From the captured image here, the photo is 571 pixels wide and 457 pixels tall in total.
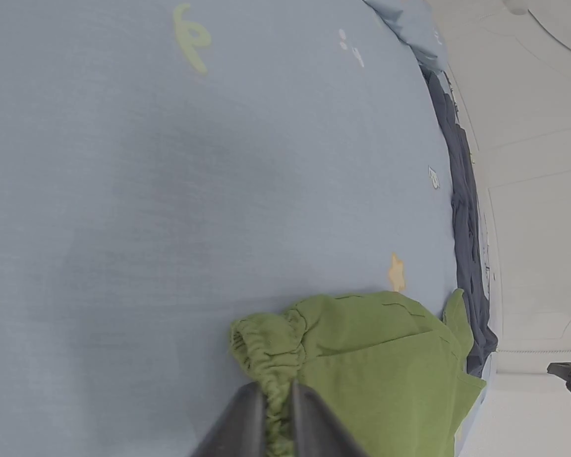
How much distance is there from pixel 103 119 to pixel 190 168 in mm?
40

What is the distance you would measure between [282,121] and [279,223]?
2.50 inches

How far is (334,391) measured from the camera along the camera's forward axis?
0.106 meters

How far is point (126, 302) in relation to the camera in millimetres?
76

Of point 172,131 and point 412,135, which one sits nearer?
point 172,131

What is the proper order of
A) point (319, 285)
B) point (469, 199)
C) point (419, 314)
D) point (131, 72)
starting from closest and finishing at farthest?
point (131, 72) < point (319, 285) < point (419, 314) < point (469, 199)

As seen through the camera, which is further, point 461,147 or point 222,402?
point 461,147

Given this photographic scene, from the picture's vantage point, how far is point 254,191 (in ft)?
0.406

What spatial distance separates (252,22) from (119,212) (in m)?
0.154

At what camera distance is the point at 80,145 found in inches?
2.91

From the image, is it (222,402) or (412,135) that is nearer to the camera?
(222,402)

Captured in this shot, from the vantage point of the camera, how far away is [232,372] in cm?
9.7

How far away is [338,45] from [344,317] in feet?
0.833

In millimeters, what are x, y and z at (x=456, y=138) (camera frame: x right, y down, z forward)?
(435, -236, 574)

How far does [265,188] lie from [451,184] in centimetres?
46.6

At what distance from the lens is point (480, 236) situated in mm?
648

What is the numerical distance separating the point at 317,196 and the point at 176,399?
128mm

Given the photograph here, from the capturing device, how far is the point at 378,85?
11.02 inches

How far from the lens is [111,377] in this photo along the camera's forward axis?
66 mm

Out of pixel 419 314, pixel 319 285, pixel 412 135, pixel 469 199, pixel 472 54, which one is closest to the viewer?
pixel 319 285

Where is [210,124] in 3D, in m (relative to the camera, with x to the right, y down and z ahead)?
(-0.034, -0.049, 0.114)

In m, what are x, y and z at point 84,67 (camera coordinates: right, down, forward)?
(-0.079, -0.067, 0.077)

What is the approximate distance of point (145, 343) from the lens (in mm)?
77
